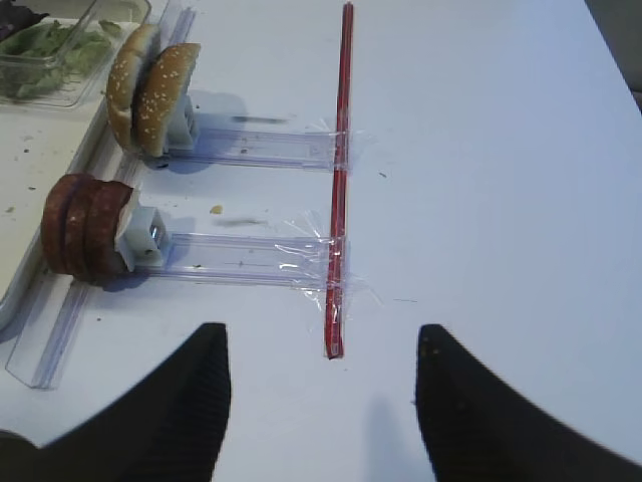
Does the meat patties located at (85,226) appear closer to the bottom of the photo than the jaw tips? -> no
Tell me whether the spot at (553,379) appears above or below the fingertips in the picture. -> below
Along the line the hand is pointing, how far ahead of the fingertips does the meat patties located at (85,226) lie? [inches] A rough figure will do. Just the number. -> 6
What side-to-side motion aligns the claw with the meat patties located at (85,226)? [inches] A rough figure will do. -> left: 5
